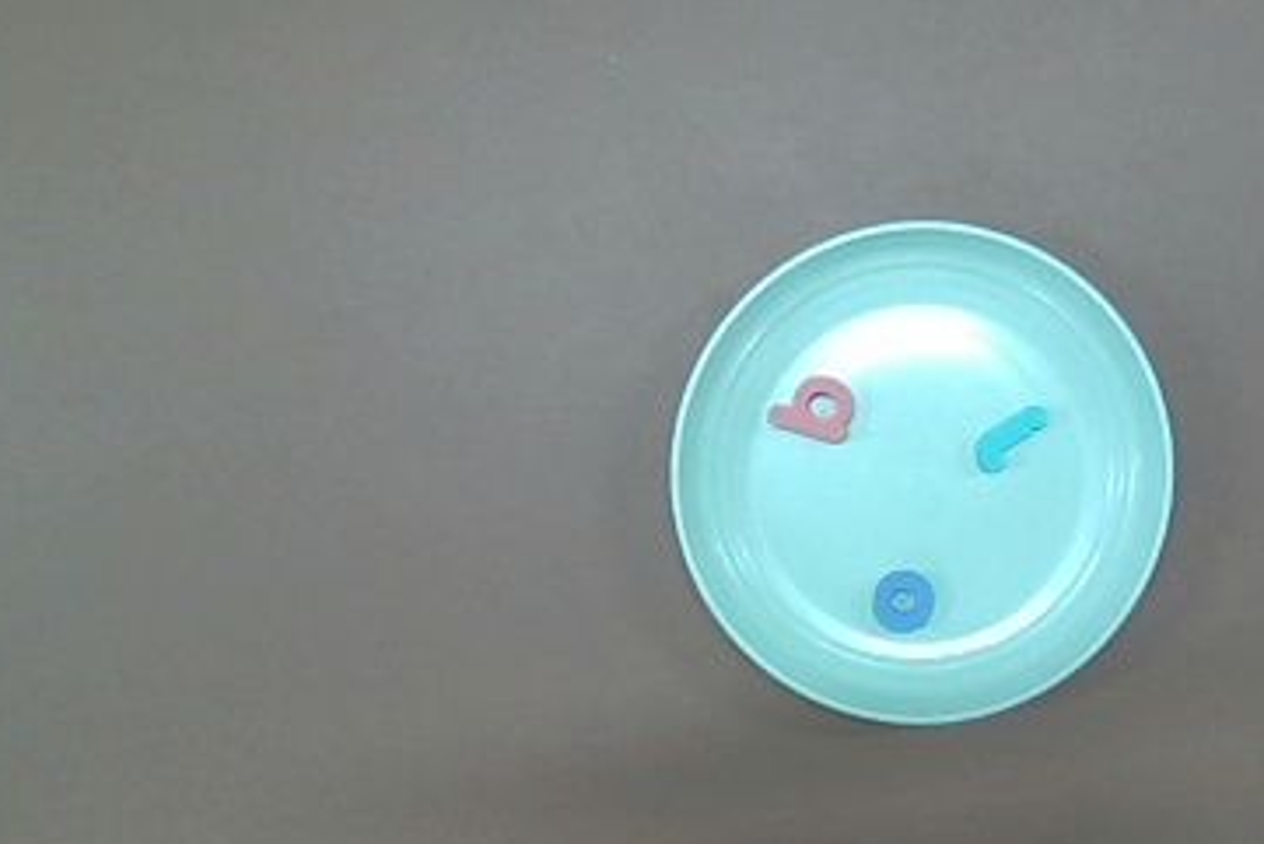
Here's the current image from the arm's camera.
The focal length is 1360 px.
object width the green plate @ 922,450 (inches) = 8
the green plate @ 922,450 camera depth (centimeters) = 55
